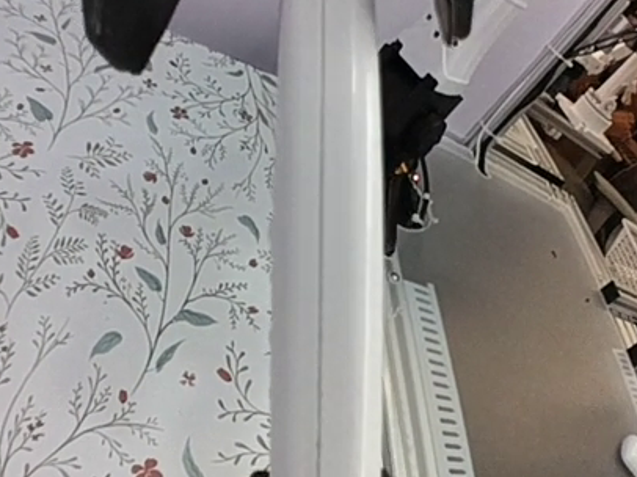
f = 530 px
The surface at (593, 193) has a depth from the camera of 1.571 m.
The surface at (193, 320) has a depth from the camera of 0.350 m.
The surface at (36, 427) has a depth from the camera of 0.250 m.
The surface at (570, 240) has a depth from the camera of 0.782 m.
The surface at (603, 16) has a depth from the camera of 0.617 m.
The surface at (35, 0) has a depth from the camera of 0.473 m.
